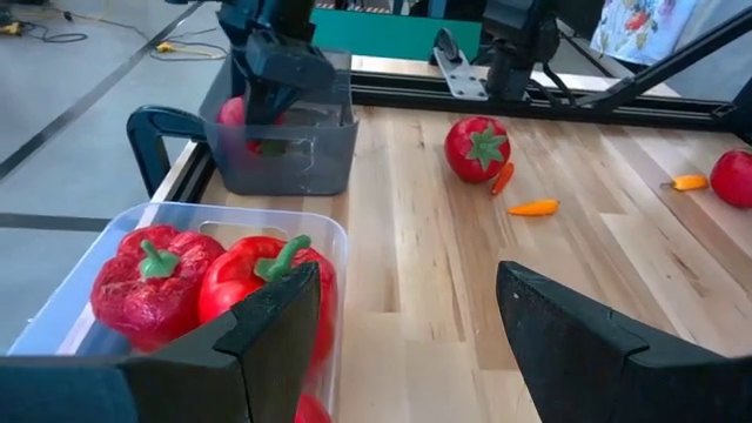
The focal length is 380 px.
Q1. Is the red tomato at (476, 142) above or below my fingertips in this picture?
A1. The red tomato at (476, 142) appears above the fingertips in the picture.

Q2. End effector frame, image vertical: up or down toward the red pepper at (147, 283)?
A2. I'd say down.

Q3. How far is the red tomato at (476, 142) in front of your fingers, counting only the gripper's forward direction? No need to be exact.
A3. 28cm forward.

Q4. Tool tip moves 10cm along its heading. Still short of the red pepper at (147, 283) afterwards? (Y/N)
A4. N

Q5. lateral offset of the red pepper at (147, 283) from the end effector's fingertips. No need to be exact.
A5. It's 13cm to the left.

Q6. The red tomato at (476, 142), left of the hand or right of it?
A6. Right.

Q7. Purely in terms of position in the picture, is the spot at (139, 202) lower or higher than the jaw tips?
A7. In the picture, the spot at (139, 202) appears higher than the jaw tips.

